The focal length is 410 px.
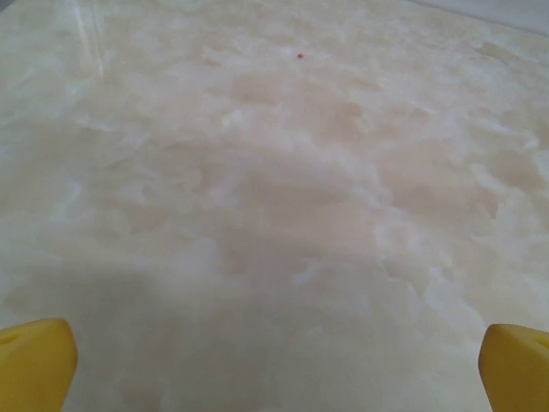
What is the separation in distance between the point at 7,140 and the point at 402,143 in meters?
0.221

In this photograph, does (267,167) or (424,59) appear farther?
(424,59)

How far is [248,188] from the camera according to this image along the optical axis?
8.31 inches

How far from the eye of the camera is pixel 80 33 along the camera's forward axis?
0.879ft

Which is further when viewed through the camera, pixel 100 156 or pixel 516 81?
pixel 516 81

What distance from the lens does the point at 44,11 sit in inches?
10.86

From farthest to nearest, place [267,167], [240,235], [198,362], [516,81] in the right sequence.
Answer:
[516,81], [267,167], [240,235], [198,362]

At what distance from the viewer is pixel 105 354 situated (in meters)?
0.153

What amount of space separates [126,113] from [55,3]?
129 mm

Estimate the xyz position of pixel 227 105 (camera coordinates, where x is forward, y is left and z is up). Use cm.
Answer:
(24.8, 2.9, 6.2)

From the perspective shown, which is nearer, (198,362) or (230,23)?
(198,362)

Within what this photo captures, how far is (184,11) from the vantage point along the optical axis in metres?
0.304

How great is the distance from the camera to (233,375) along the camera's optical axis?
0.512 ft

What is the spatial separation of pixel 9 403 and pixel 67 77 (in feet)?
0.706

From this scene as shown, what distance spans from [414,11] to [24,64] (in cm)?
31.9

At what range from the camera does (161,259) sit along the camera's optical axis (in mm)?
180

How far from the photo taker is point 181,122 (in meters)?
0.233

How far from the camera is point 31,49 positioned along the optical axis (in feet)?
0.821

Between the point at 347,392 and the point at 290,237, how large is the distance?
0.237 feet

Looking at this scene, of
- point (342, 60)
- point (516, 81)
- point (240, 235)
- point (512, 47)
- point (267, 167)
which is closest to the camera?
point (240, 235)

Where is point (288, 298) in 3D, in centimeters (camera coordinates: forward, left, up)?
(17.9, -0.6, -4.0)

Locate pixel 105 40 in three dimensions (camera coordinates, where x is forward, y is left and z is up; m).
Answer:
(0.268, 0.113, 0.110)

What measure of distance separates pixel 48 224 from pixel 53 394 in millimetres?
112
